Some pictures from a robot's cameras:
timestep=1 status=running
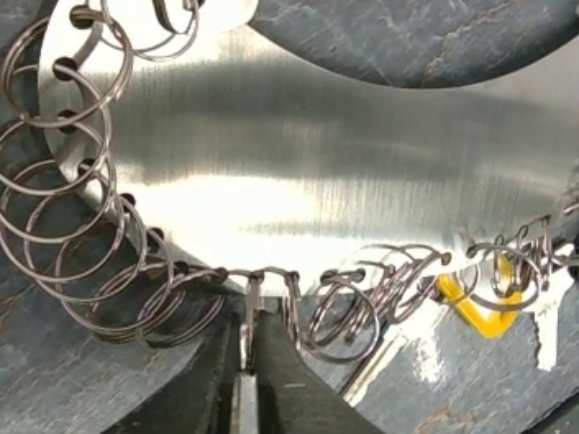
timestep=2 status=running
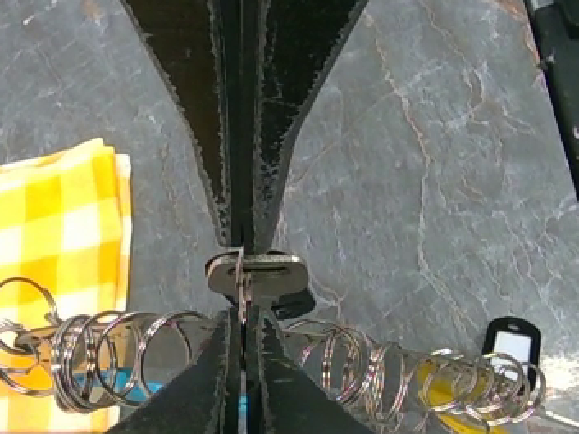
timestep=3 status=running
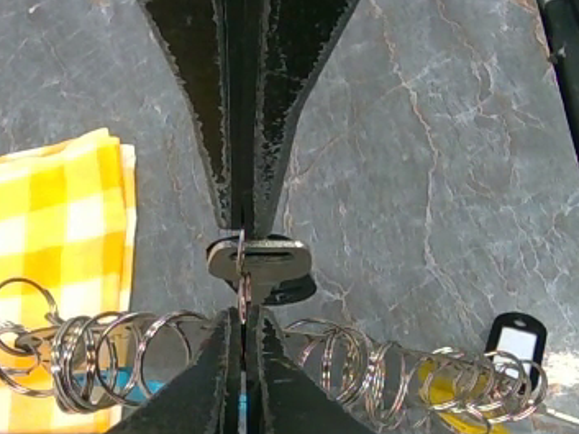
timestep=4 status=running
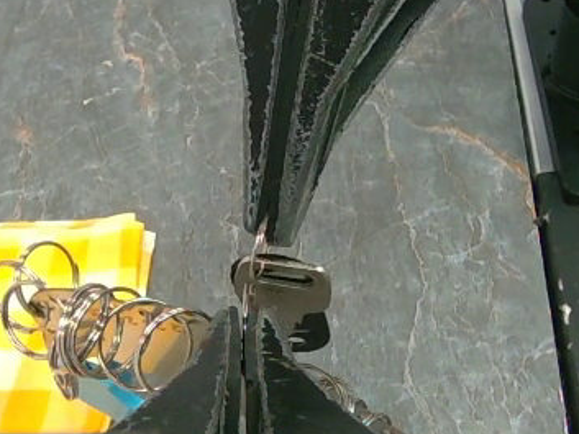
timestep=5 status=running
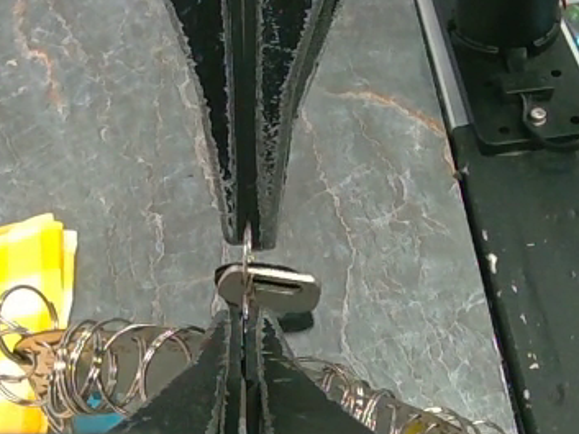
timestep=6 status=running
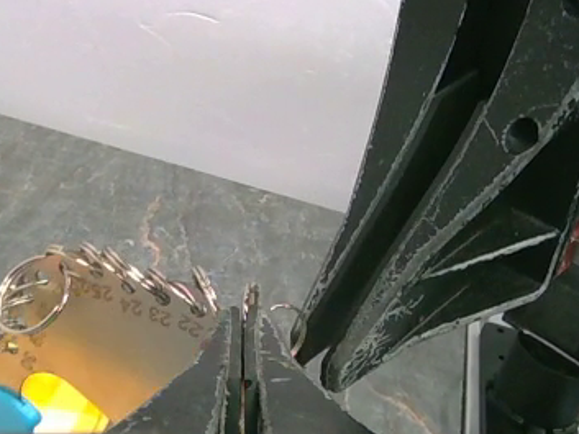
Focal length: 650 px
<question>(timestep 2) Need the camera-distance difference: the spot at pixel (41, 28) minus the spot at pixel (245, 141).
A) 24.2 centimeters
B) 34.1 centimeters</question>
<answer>B) 34.1 centimeters</answer>
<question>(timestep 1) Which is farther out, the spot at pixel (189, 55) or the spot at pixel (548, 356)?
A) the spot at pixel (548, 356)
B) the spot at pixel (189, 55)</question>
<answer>A) the spot at pixel (548, 356)</answer>
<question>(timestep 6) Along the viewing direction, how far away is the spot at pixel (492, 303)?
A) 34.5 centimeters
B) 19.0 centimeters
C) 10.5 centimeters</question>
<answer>B) 19.0 centimeters</answer>
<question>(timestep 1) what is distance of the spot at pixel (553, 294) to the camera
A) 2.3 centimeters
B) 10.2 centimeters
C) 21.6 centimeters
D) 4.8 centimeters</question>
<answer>C) 21.6 centimeters</answer>
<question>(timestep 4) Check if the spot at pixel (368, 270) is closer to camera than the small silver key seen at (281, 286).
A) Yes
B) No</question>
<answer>B) No</answer>
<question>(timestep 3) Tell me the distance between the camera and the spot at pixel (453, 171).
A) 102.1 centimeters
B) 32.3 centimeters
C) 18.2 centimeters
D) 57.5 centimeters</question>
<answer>B) 32.3 centimeters</answer>
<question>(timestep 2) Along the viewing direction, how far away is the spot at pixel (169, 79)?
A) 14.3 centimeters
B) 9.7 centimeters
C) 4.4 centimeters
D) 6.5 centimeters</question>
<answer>B) 9.7 centimeters</answer>
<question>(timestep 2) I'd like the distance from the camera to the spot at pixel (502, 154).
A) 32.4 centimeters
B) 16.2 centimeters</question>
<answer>A) 32.4 centimeters</answer>
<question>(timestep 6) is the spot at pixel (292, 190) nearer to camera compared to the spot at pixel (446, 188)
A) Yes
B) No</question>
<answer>B) No</answer>
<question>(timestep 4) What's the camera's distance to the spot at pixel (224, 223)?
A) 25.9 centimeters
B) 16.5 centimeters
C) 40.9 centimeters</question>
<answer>C) 40.9 centimeters</answer>
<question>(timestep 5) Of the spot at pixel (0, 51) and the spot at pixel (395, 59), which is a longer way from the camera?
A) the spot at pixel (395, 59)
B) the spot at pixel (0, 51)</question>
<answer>B) the spot at pixel (0, 51)</answer>
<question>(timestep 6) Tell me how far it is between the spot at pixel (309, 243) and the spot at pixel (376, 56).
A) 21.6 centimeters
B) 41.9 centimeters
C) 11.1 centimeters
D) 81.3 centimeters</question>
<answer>A) 21.6 centimeters</answer>
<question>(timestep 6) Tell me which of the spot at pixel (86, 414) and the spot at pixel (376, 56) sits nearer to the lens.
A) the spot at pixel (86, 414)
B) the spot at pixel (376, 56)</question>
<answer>A) the spot at pixel (86, 414)</answer>
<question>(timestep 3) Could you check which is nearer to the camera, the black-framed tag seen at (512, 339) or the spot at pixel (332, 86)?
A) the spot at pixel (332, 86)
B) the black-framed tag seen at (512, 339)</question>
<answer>B) the black-framed tag seen at (512, 339)</answer>
